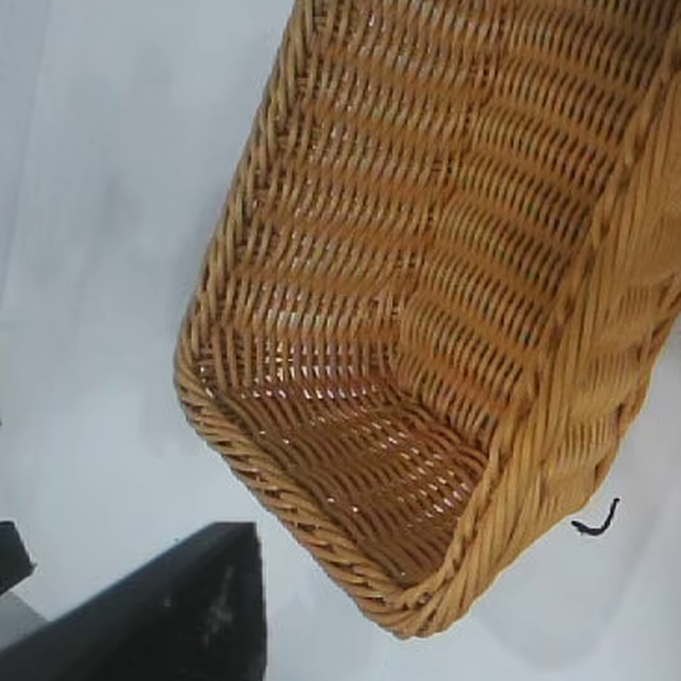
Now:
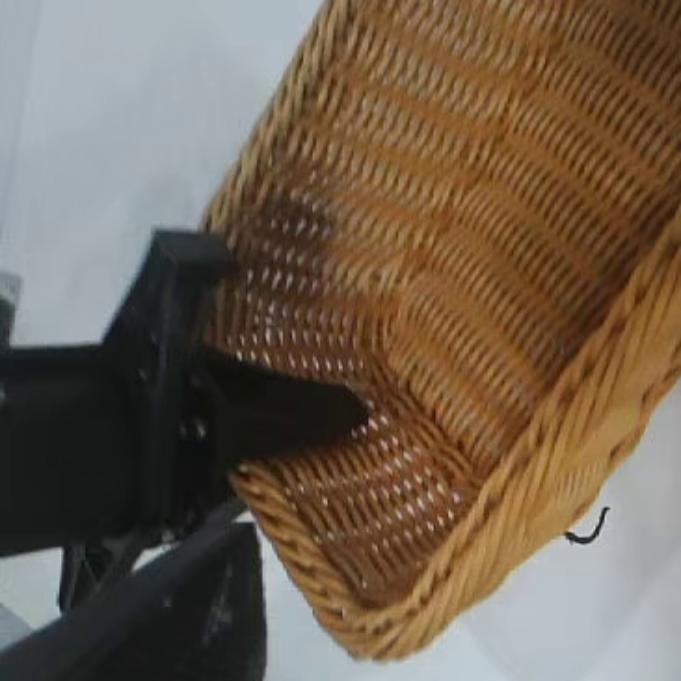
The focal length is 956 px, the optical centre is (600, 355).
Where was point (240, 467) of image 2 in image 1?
moved
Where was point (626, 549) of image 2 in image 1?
[633, 538]
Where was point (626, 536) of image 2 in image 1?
[632, 526]
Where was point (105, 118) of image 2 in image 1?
[108, 115]
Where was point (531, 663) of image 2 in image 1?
[537, 651]
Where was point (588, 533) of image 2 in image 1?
[599, 524]
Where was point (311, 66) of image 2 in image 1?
moved
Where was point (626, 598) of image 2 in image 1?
[630, 586]
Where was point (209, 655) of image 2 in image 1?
on the gripper
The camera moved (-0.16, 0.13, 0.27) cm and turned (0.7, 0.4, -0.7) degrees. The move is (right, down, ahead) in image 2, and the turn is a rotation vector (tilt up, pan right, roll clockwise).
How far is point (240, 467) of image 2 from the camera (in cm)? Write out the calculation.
In image 1: it moved, so can't triangulate
Depth by eye ≈ 32.1 cm
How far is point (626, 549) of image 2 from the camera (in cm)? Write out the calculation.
In image 1: (633, 538)
Lens distortion: small
With the camera's turn undone = (633, 538) rotated by (-0.7, -0.4, 0.7) degrees = (624, 550)
Shift in x = 624 − 626 = -2 px, too small to triangulate
Depth by eye ≈ 34.6 cm
